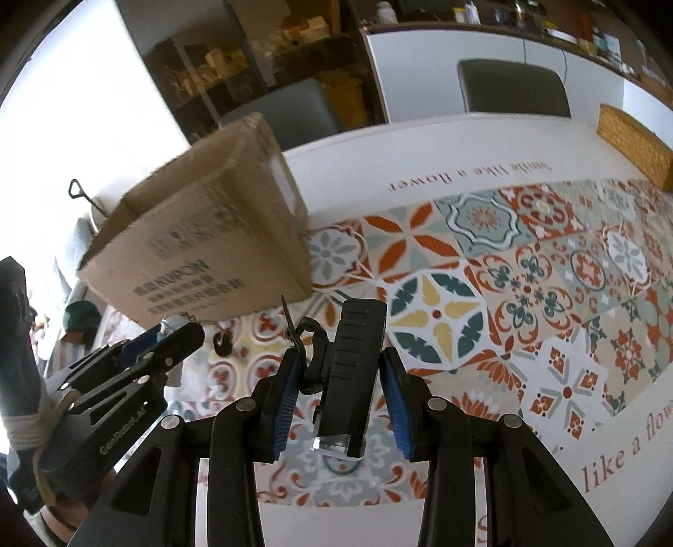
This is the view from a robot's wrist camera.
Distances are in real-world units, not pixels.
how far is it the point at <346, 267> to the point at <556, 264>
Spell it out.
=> Nine inches
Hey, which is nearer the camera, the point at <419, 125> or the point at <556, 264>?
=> The point at <556, 264>
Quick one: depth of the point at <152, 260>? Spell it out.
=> Seven inches
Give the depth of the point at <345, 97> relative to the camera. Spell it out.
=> Thirty-four inches
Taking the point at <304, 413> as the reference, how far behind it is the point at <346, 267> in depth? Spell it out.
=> Three inches
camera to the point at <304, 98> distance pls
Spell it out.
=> Twenty-five inches
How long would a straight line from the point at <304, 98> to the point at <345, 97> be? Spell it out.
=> Thirteen inches
